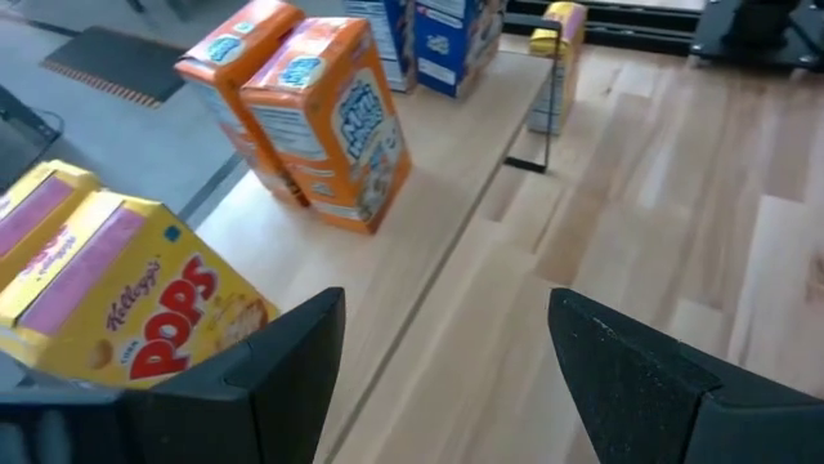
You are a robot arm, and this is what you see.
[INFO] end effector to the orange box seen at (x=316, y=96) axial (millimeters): 123
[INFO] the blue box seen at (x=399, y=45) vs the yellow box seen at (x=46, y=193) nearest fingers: yellow box
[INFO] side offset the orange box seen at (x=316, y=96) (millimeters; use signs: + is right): -60
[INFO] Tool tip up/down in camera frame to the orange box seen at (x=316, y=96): up
